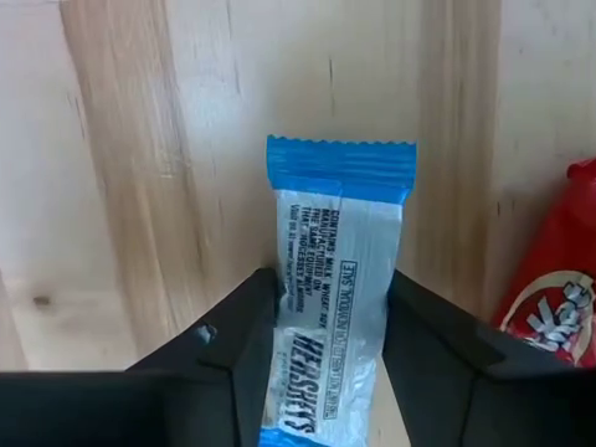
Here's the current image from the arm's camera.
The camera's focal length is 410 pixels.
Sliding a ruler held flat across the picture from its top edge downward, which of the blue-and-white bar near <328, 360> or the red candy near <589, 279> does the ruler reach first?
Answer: the red candy
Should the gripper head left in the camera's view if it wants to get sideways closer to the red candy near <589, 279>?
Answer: no
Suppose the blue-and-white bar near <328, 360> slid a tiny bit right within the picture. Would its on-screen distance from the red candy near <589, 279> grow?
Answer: no
